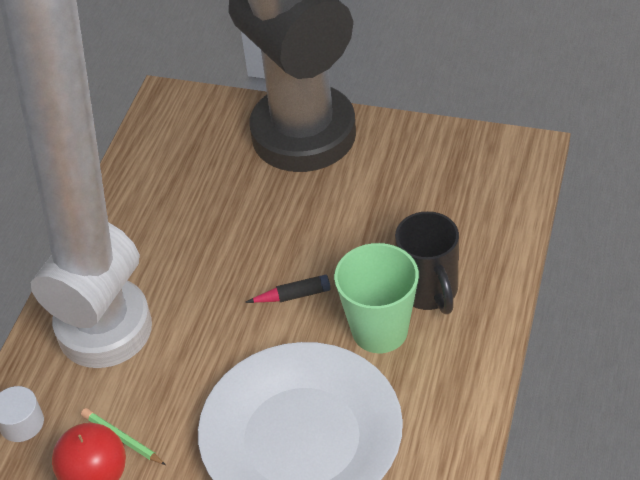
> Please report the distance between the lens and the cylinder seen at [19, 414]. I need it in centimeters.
127
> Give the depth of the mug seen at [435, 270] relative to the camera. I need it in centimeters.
131
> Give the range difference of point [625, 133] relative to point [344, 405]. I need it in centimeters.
135
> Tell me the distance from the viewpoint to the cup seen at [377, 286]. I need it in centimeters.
134
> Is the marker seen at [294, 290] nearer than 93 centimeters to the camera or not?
no
